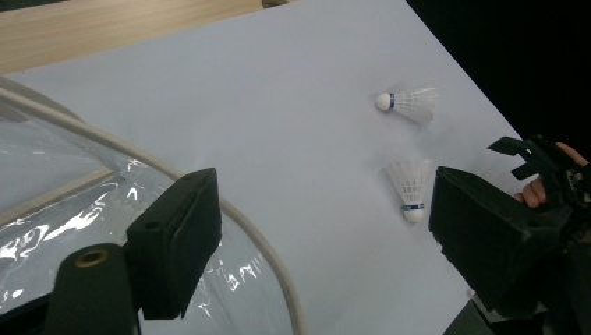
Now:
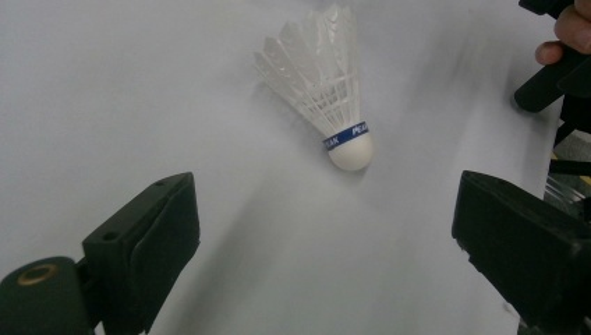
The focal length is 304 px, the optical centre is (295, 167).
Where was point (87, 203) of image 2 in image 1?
[314, 200]
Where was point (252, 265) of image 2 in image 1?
[364, 244]
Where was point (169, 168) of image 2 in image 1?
[342, 195]
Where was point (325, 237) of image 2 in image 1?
[392, 244]
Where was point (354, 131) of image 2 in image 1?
[418, 206]
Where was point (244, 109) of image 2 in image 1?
[373, 179]
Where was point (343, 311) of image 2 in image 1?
[392, 274]
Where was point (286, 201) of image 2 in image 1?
[381, 224]
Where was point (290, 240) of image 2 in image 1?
[379, 240]
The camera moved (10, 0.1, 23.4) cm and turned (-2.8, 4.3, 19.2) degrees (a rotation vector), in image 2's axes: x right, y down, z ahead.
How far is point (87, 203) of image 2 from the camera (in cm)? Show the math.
In image 1: (314, 200)
Lens distortion: small
Corrected for the turn = (314, 200) rotated by (2.8, -4.3, -19.2) degrees = (299, 181)
Parallax in x = 299 − 87 = 212 px
Pixels from centre = 299 − 295 = 4 px
Depth = (focal length × move right − pixels from centre × move ahead) / parallax = (304 × 10 − 4 × 23.4) / 212 = (3040 − 93.6) / 212 = 2946.4 / 212 = 13.9 cm
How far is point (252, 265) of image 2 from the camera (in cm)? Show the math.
In image 1: (364, 244)
Lens distortion: small
Corrected for the turn = (364, 244) rotated by (2.8, -4.3, -19.2) degrees = (359, 205)
Parallax in x = 359 − 252 = 107 px
Pixels from centre = 359 − 295 = 64 px
Depth = (focal length × move right − pixels from centre × move ahead) / parallax = (304 × 10 − 64 × 23.4) / 107 = (3040 − 1497.6) / 107 = 1542.4 / 107 = 14.4 cm
